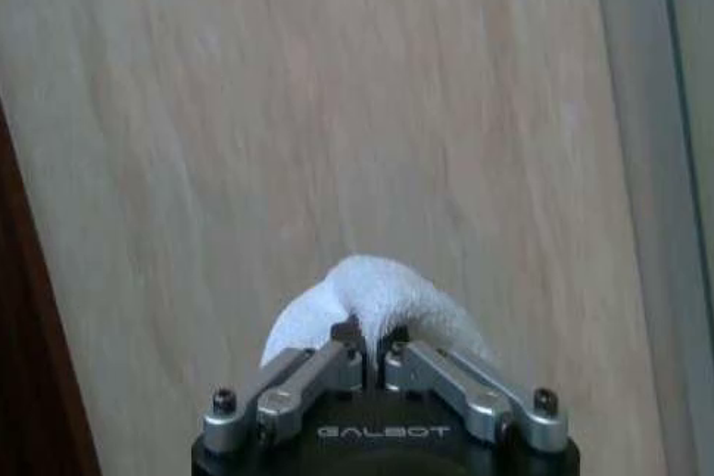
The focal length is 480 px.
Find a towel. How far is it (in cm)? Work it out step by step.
Position in the image: (379, 289)
Edge pixels: (376, 257), (376, 358)
Span in pixels = 358 - 257 = 101 px
Real span ~ 4.0 cm
Depth = focal length * real span / span in pixels = 480 * 4.0 / 101 = 19.0 cm
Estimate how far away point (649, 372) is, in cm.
37.5
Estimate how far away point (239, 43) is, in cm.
37.5
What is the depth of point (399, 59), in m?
0.37
